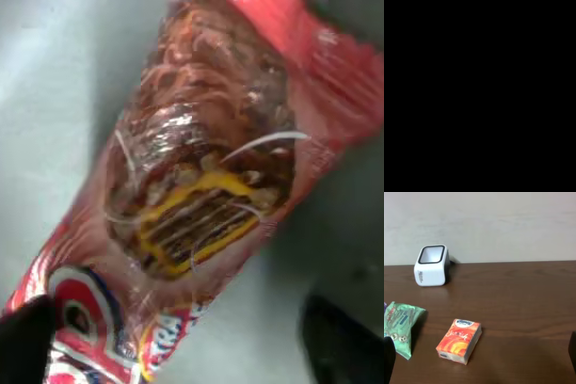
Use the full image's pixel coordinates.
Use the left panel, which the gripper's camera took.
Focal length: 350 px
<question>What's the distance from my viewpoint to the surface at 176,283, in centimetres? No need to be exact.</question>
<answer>Roughly 8 centimetres from the viewpoint.</answer>
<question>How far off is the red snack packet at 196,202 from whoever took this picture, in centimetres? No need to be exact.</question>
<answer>Somewhere near 7 centimetres.</answer>
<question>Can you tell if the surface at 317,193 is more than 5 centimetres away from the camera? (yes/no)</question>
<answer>yes</answer>
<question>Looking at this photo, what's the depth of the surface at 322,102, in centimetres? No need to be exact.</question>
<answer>Roughly 7 centimetres from the viewpoint.</answer>
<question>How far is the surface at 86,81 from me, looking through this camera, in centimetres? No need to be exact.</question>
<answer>I'd say 9 centimetres.</answer>
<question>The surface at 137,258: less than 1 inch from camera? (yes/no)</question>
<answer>no</answer>
